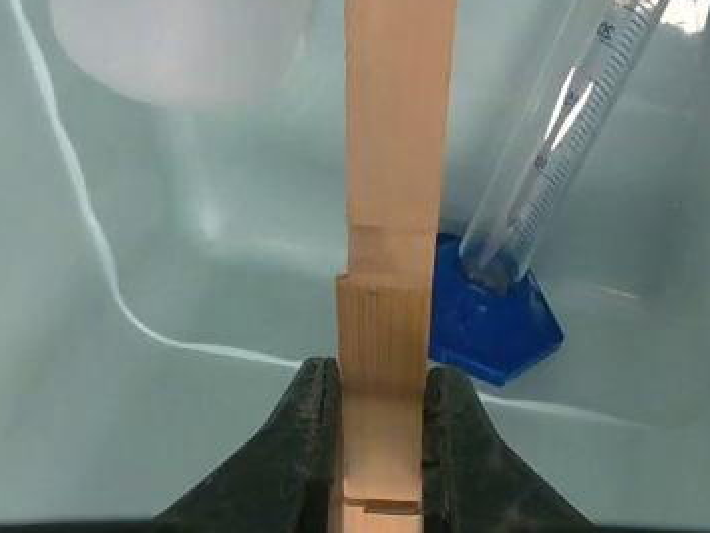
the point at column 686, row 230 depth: 24.4 cm.
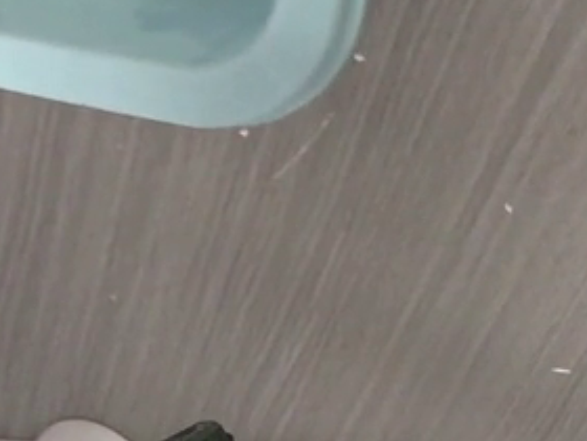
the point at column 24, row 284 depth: 43.0 cm.
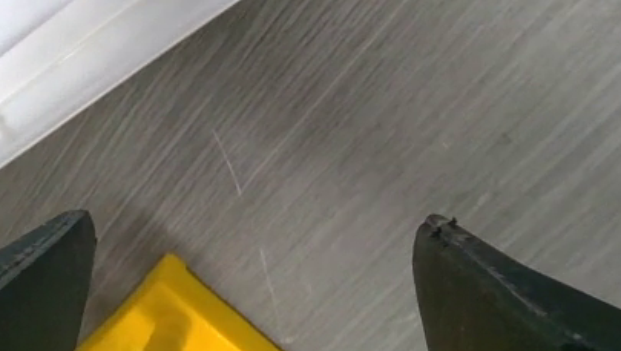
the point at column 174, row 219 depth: 26.6 cm.
